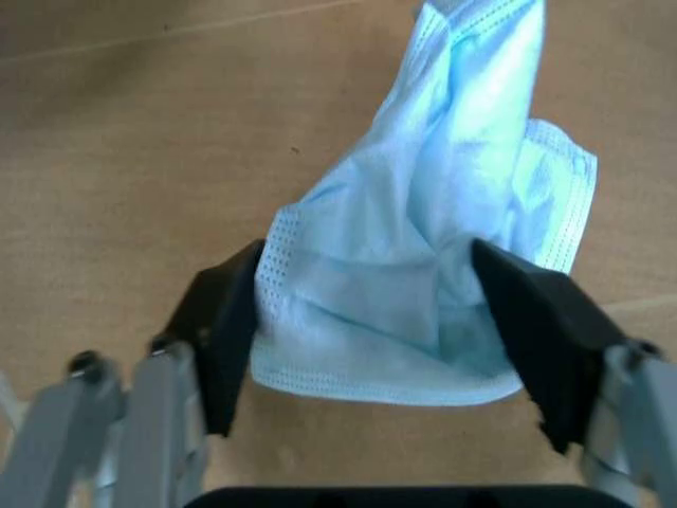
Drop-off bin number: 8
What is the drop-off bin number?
The drop-off bin number is 8.
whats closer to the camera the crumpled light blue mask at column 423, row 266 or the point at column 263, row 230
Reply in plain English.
In the depth comparison of the crumpled light blue mask at column 423, row 266 and the point at column 263, row 230, the closer one is the crumpled light blue mask at column 423, row 266.
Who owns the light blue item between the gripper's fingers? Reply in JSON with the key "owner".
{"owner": "can't tell from the photo"}
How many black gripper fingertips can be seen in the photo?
There are two black gripper fingertips.
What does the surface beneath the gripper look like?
Plain brown, like wood or cardboard
